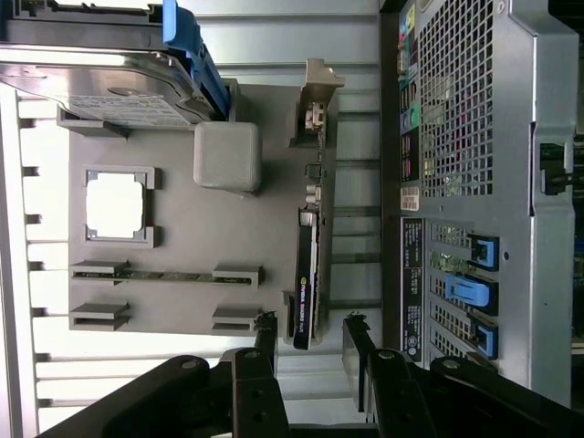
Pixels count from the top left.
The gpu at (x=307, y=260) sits 23 cm from the camera.
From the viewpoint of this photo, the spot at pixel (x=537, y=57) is 13 cm away.
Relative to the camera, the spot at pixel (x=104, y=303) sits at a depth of 30 cm.
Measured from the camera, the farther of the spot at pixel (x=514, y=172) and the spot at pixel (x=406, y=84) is the spot at pixel (x=406, y=84).
